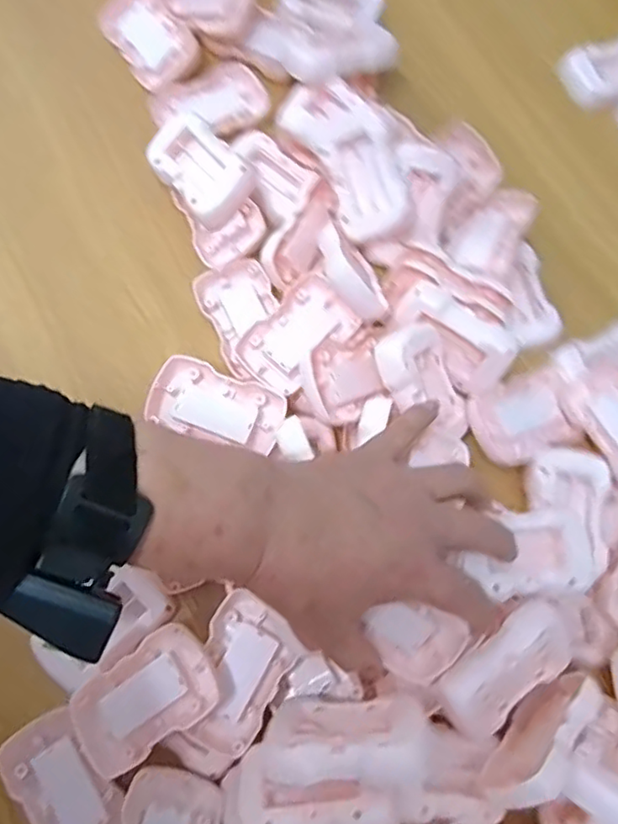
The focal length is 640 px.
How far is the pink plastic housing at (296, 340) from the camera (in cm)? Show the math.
Edges: (248, 375), (333, 291)
Physical size ≈ 8.4 cm
Size in the image = √((333 − 248)² + (375 − 291)²) = 120 px
Distance from the camera = focal length × physical size ÷ size in the image = 640 × 8.4 ÷ 120 = 44.8 cm
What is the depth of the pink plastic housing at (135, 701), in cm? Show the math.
Edges: (82, 751), (208, 658)
Physical size ≈ 9.0 cm
Size in the image = √((208 − 82)² + (751 − 658)²) = 157 px
Distance from the camera = focal length × physical size ÷ size in the image = 640 × 9.0 ÷ 157 = 36.7 cm
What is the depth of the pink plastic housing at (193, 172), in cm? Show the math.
Edges: (158, 130), (238, 210)
Physical size ≈ 8.3 cm
Size in the image = √((238 − 158)² + (210 − 130)²) = 113 px
Distance from the camera = focal length × physical size ÷ size in the image = 640 × 8.3 ÷ 113 = 47.0 cm
